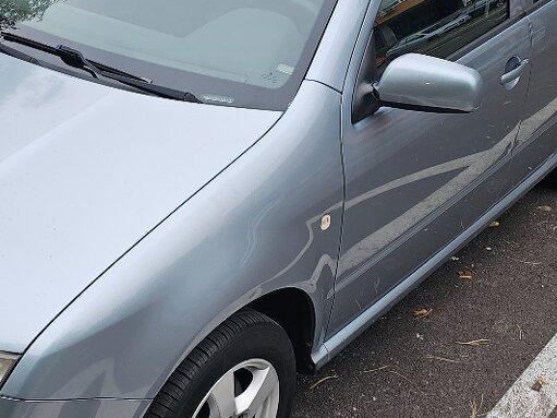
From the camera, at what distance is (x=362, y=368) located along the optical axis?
3.54m

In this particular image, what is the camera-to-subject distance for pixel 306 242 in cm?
266

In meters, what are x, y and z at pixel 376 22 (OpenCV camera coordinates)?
(0.30, -0.57, 2.90)

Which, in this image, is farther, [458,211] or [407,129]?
[458,211]

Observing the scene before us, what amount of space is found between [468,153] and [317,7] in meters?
0.91

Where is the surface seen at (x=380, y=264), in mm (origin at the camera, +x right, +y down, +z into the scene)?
(333, 183, 3146)

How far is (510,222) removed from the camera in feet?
15.4

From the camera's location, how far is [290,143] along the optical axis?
258cm

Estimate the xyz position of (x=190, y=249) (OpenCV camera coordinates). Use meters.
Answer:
(-0.21, 0.10, 2.26)

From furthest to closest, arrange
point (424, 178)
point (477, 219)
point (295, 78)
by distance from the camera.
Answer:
point (477, 219) → point (424, 178) → point (295, 78)

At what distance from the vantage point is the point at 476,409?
3.38m

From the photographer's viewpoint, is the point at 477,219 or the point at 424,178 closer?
the point at 424,178

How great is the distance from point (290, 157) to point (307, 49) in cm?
40

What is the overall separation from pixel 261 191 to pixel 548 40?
6.18 ft

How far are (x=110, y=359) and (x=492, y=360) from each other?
1.96m

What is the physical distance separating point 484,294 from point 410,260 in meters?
0.83

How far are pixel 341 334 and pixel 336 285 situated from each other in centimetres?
24

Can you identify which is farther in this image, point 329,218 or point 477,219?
point 477,219

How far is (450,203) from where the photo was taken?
3495 millimetres

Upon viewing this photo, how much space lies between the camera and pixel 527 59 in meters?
3.69

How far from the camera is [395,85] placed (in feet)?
9.04

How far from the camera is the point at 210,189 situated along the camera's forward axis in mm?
2367

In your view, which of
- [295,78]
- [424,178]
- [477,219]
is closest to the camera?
[295,78]
